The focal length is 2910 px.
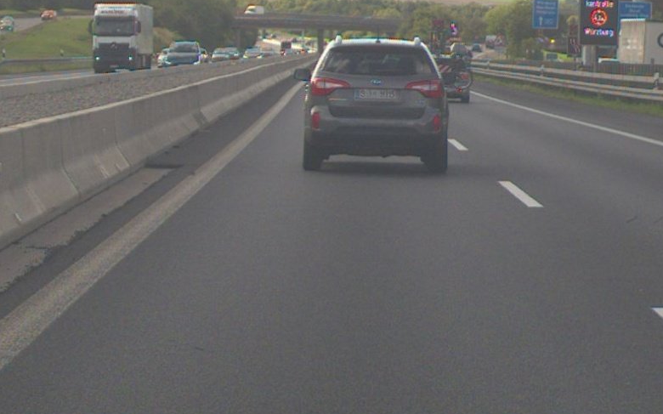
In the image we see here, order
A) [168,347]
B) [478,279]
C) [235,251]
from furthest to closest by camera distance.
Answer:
[235,251]
[478,279]
[168,347]

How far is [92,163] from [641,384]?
53.7ft

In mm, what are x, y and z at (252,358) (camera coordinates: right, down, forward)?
(-400, 760, 14808)

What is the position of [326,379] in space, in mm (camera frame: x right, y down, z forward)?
(-20, 808, 13774)

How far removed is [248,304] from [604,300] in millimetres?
2284

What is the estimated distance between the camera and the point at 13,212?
22.4 m

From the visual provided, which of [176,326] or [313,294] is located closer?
[176,326]

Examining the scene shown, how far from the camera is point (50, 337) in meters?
15.6

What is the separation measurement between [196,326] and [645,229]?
32.6ft

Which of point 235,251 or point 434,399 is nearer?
point 434,399

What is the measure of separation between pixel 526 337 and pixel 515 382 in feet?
6.10

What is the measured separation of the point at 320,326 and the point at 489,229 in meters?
9.38

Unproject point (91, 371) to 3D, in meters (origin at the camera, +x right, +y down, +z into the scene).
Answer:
(-1.14, 0.78, 14.01)

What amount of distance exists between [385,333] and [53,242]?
805 cm

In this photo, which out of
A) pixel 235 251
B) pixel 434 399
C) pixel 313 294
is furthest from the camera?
pixel 235 251

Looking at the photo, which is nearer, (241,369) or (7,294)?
(241,369)

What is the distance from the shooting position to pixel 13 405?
12572mm

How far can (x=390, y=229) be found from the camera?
2542cm

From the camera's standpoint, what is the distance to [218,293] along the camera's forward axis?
18.6 m

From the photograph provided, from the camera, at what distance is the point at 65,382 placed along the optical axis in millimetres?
13540

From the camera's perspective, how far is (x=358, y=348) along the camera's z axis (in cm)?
1522

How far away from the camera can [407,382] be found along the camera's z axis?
13.6 m

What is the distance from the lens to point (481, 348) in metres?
14.8
